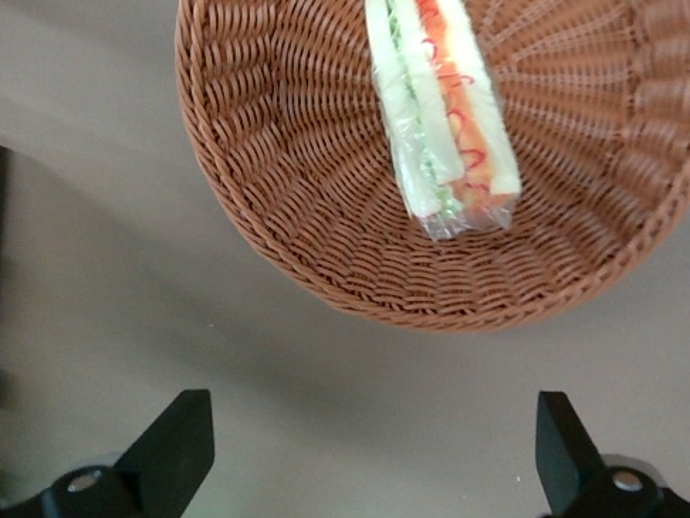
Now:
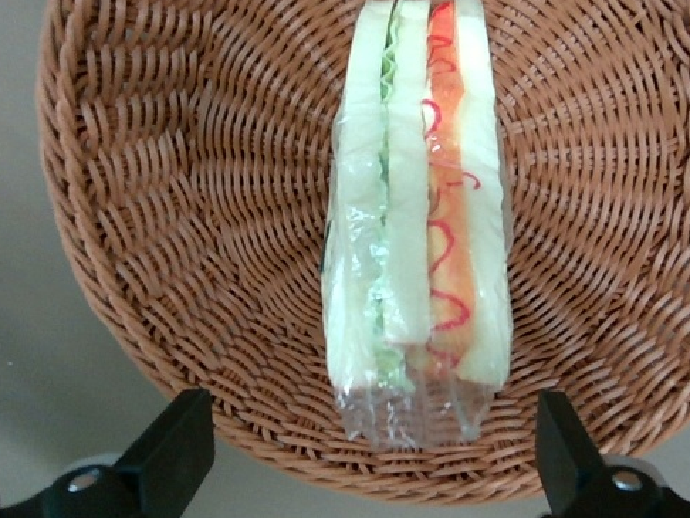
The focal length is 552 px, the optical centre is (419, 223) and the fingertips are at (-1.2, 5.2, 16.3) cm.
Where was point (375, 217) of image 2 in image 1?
[412, 118]
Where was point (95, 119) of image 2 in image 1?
[223, 129]
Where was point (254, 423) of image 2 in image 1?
[385, 302]
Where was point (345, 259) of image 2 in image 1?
[402, 148]
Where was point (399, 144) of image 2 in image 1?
[415, 72]
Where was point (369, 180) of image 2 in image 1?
[403, 99]
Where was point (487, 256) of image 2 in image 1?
[486, 119]
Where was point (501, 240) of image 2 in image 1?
[494, 109]
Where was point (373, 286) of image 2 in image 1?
[422, 154]
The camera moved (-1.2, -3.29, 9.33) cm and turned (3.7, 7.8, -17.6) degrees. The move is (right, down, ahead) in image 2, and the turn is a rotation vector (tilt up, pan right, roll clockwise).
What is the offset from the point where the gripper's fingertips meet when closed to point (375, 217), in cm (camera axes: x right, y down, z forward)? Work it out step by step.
Match in image 1: (412, 118)
Lens distortion: small
Without the rotation = (412, 118) rotated by (-3.7, -7.8, 17.6) degrees = (365, 145)
Parallax in y = 145 - 217 = -72 px
Pixels from centre = 145 - 223 = -78 px
Depth = (focal length * move down - pixels from centre * move ahead) / parallax = (552 * (-3.29) - (-78) * 9.33) / (-72) = (-1816.08 - (-727.74)) / (-72) = -1088.34 / (-72) = 15.1 cm
Right of the camera = (x - centre x) * depth / focal length = (375 - 419) * 15.1 / 552 = -1.2 cm
Down from the camera = (y - centre y) * depth / focal length = (217 - 223) * 15.1 / 552 = -0.2 cm
Offset = (right, down, depth) - fingertips = (-1.2, -0.2, 15.1) - (-1.2, 5.2, 16.3) = (0.0, -5.4, -1.2) cm
Would closing now pinch that exact spot? no
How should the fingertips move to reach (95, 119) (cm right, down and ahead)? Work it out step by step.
Match in image 1: (223, 129)
Lens distortion: small
Without the rotation = (223, 129) rotated by (-3.7, -7.8, 17.6) degrees = (173, 92)
Parallax in x = 173 - 95 = 78 px
Pixels from centre = 173 - 419 = -246 px
Depth = (focal length * move right - pixels from centre * move ahead) / parallax = (552 * (-1.2) - (-246) * 9.33) / 78 = (-662.4 - (-2295.18)) / 78 = 1632.78 / 78 = 20.9 cm
Right of the camera = (x - centre x) * depth / focal length = (95 - 419) * 20.9 / 552 = -12.3 cm
Down from the camera = (y - centre y) * depth / focal length = (119 - 223) * 20.9 / 552 = -3.9 cm
Offset = (right, down, depth) - fingertips = (-12.3, -3.9, 20.9) - (-1.2, 5.2, 16.3) = (-11.1, -9.1, 4.6) cm
Would closing now pinch that exact spot? no
